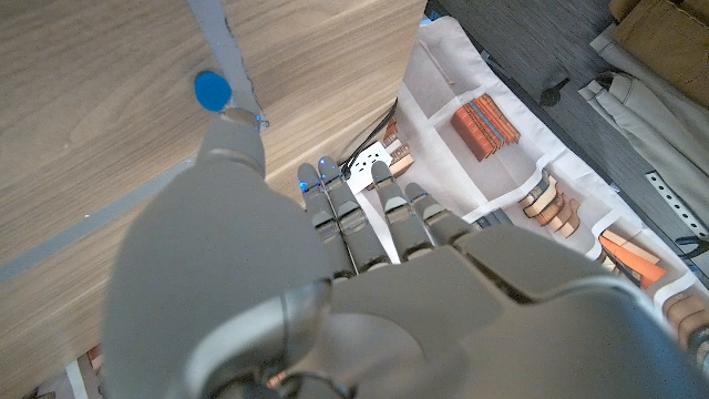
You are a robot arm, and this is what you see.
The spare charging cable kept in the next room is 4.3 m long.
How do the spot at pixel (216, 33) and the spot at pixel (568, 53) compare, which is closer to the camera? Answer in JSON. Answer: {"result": "spot at pixel (216, 33)"}
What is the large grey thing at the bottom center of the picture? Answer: It is a grey robot hand with its fingers pointing away from the camera.
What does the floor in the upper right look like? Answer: It is a dark grey floor that looks like wooden planks.
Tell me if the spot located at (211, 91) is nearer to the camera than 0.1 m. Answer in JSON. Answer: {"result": false}
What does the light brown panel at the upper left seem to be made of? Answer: It seems to be made of wood or a wood-look board.
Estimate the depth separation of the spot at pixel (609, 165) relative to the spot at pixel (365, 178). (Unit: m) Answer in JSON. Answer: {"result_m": 0.701}
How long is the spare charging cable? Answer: The spare charging cable is 4.3 m long.
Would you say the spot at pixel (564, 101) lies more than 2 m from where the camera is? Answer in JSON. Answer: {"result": false}
